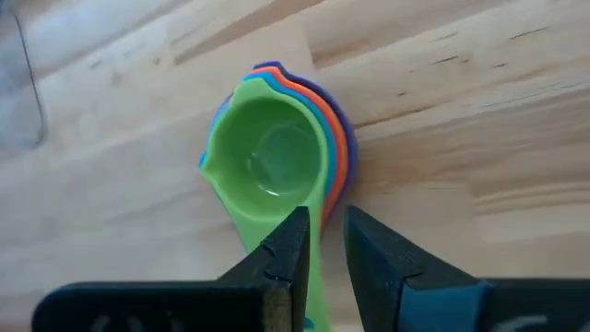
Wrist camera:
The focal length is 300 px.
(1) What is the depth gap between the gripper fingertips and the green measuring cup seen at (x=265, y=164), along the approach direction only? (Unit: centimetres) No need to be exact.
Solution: 7
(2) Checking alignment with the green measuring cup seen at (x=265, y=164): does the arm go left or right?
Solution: left
